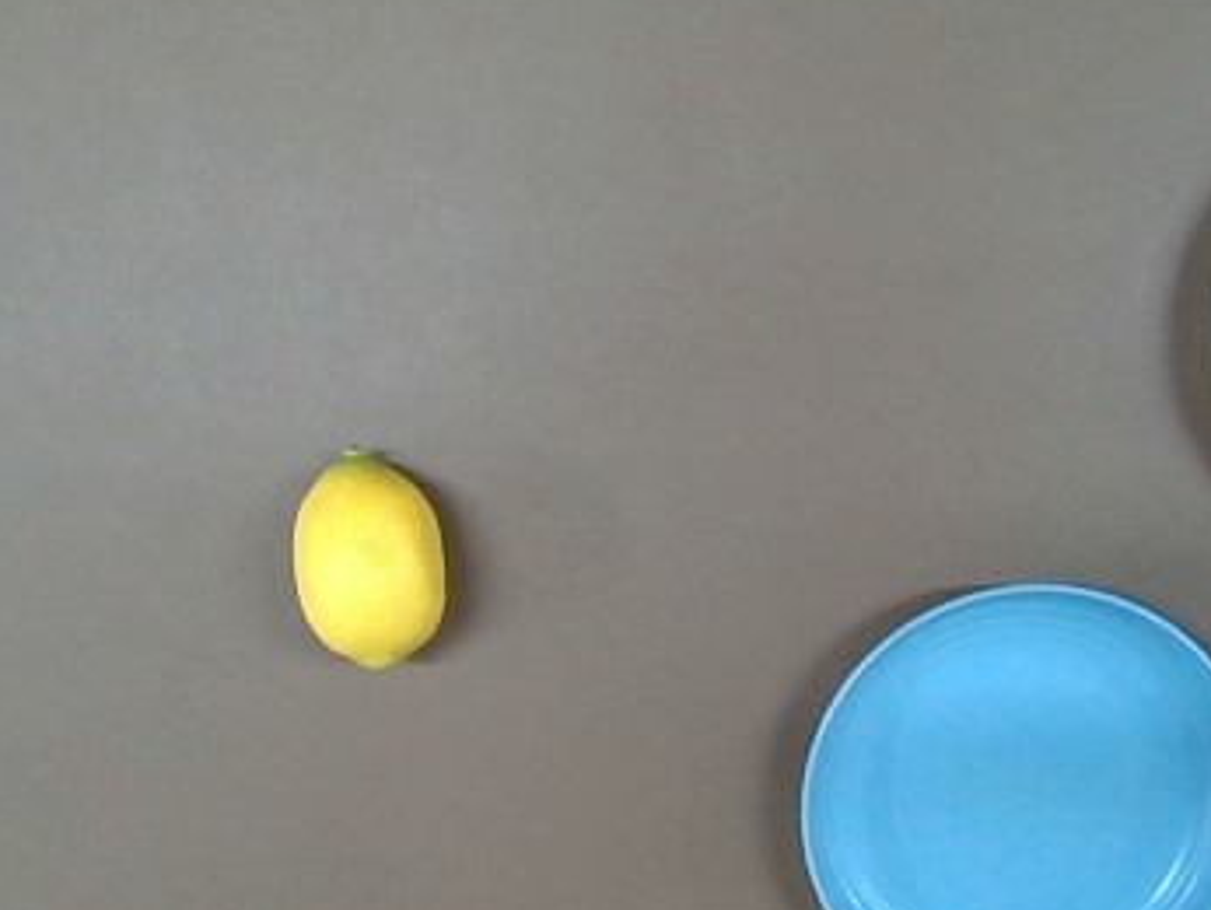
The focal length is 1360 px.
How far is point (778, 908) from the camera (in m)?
0.619
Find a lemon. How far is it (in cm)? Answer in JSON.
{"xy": [365, 558], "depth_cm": 54.9}
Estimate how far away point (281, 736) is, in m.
0.620
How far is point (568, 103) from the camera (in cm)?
57.8
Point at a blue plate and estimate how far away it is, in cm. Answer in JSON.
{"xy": [1030, 806], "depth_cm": 60.1}
